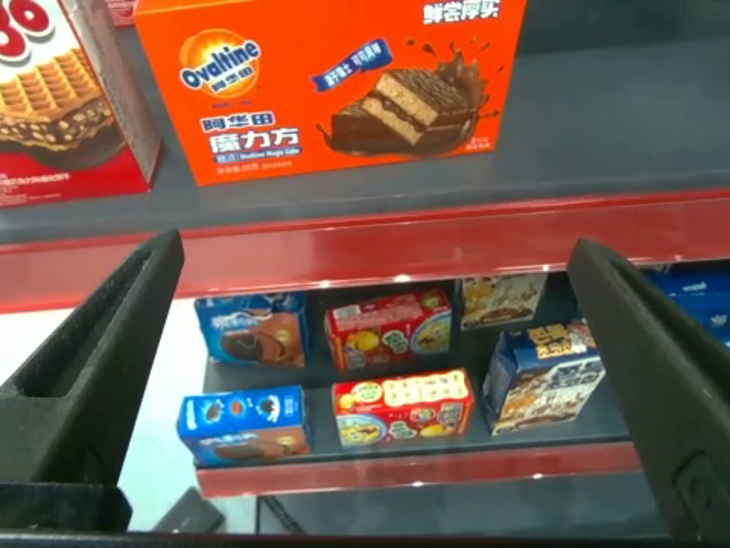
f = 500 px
[request] How far away from the viewer does the surface at (66, 288) sit? (in centimeters) Return JSON.
[reply] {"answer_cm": 22.2}
[request] How far away from the viewer does the surface at (12, 422) sit? (in centimeters) Return JSON.
[reply] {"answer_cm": 7.0}
[request] How far away from the viewer does the surface at (431, 95) sit? (in centimeters) Return JSON.
[reply] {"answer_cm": 21.7}
[request] How far away from the viewer does the surface at (79, 463) sit? (in centimeters) Return JSON.
[reply] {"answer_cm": 7.5}
[request] How far away from the viewer does the surface at (101, 43) sit? (in centimeters) Return JSON.
[reply] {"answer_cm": 18.8}
[request] How far away from the viewer does the surface at (707, 233) sit? (in centimeters) Return JSON.
[reply] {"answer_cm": 23.3}
[request] In three-dimensional space, how far apart are the surface at (12, 422) and the surface at (66, 288)? (in centimeters) Return JSON.
[reply] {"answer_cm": 17.6}
